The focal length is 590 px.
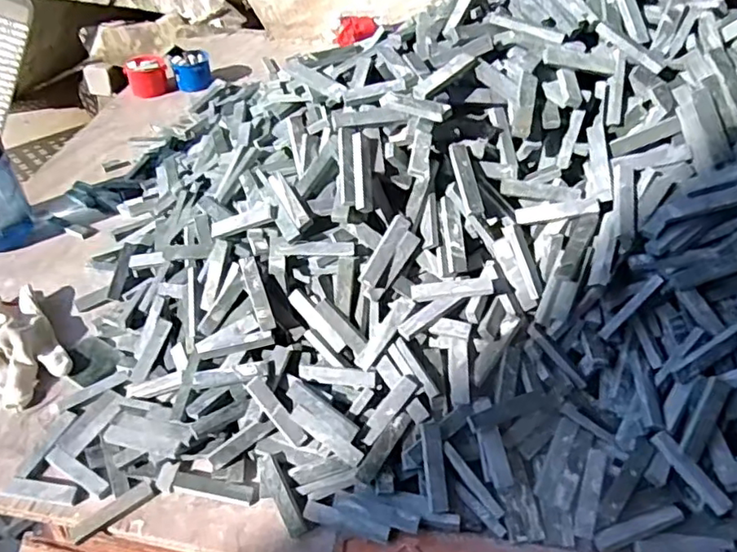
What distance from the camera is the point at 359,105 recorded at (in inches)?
19.12

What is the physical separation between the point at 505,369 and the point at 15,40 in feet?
3.578

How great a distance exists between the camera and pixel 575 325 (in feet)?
1.599

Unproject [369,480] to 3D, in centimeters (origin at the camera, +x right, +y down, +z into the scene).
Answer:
(0.0, 15.3, 44.4)

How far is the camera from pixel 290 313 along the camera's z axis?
48.9cm

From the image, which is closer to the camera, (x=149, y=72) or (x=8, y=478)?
(x=8, y=478)

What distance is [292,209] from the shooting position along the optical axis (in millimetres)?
470

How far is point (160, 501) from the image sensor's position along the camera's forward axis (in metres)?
0.442

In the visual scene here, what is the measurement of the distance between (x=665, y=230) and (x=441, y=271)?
0.169 meters

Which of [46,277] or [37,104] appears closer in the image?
[46,277]

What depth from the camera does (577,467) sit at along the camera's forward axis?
446 mm

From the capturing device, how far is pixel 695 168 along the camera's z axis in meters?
0.482

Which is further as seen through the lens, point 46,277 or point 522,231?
point 46,277

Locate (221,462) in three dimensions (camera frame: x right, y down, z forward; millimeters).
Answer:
(-115, 146, 455)

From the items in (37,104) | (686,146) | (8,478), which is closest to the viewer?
(8,478)

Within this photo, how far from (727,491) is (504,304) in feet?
0.657

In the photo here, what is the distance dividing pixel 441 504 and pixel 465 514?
0.023m

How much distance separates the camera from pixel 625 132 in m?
0.500

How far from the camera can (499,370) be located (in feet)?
1.533

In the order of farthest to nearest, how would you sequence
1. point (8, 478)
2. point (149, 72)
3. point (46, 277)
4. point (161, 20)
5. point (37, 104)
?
point (37, 104) → point (161, 20) → point (149, 72) → point (46, 277) → point (8, 478)

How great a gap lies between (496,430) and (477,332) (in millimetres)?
74

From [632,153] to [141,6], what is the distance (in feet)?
3.403

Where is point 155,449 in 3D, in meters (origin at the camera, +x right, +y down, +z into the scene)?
(-0.165, 0.135, 0.448)
